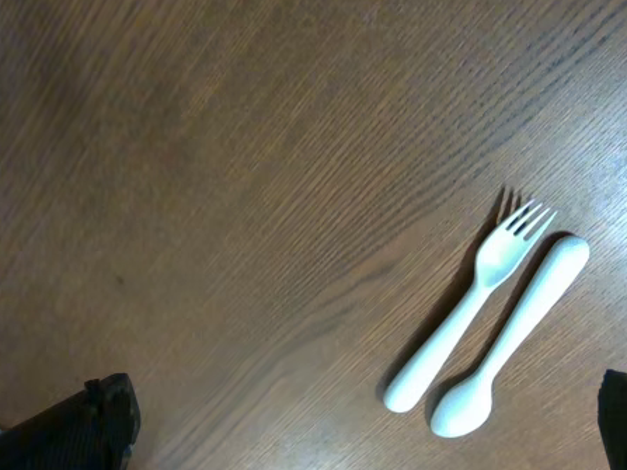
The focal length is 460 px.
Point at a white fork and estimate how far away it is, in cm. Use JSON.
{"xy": [505, 247], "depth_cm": 25.4}
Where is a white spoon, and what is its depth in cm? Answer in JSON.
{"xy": [464, 404], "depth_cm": 29.1}
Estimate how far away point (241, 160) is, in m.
0.243
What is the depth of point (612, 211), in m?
0.252
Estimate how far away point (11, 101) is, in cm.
23.2
